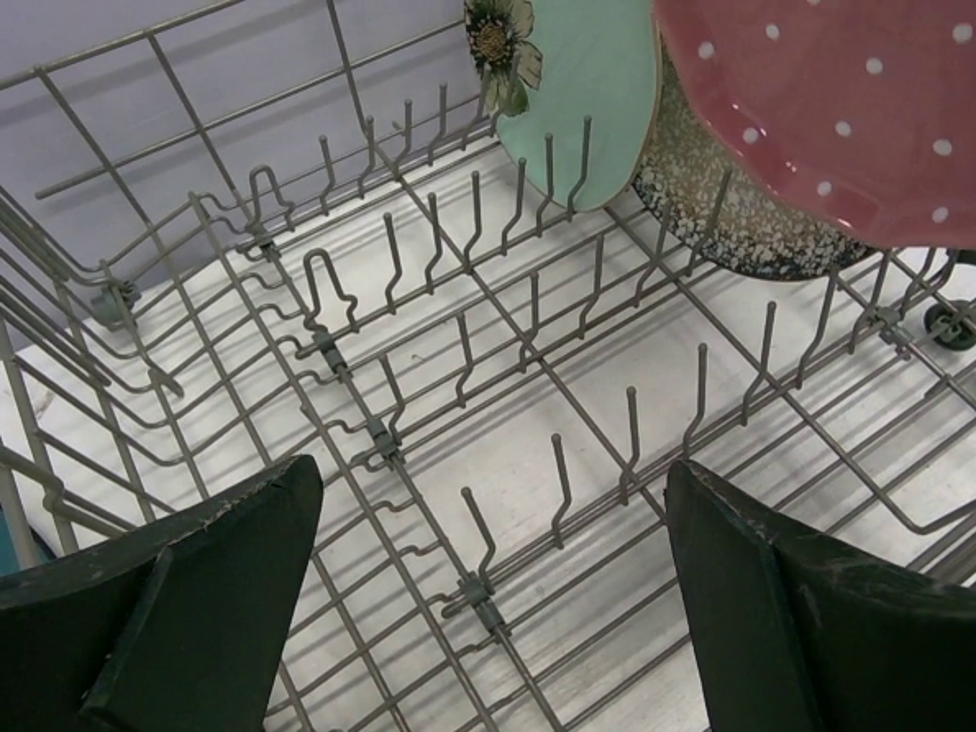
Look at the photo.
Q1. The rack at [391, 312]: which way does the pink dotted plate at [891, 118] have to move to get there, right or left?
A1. left

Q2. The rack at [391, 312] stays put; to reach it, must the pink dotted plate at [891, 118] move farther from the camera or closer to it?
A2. farther

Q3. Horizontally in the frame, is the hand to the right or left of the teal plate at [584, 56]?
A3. left

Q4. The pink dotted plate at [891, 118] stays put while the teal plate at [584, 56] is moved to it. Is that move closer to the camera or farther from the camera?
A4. closer

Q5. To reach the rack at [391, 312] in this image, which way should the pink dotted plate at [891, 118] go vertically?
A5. down

